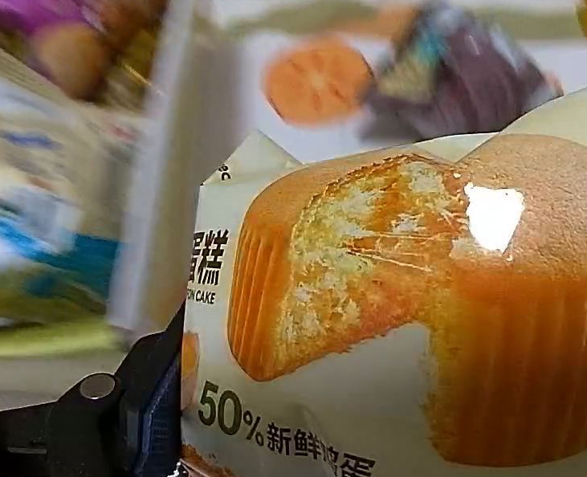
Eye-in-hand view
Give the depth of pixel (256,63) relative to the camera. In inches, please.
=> 12.9in.
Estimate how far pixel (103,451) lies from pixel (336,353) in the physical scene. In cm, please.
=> Around 4.3cm.
